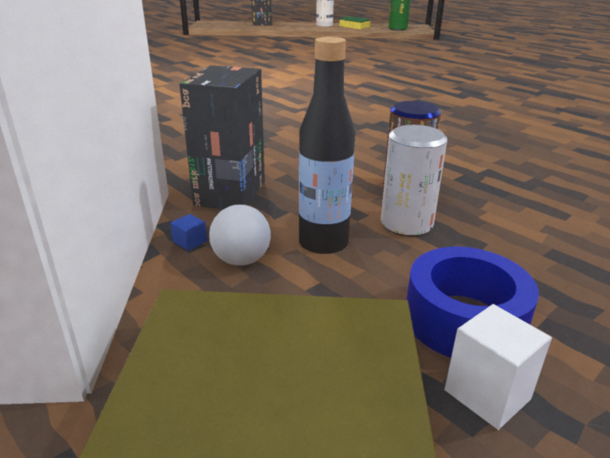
1. the box at (x=224, y=134) or the bottle at (x=326, y=155) nearer to camera
the bottle
2. the point at (x=421, y=264) or the can at (x=413, y=179) nearer to camera
the point at (x=421, y=264)
3. the point at (x=436, y=180) or the point at (x=447, y=127) nearer to camera
the point at (x=436, y=180)
4. the point at (x=361, y=342) or the point at (x=326, y=431) nearer to camera
the point at (x=326, y=431)
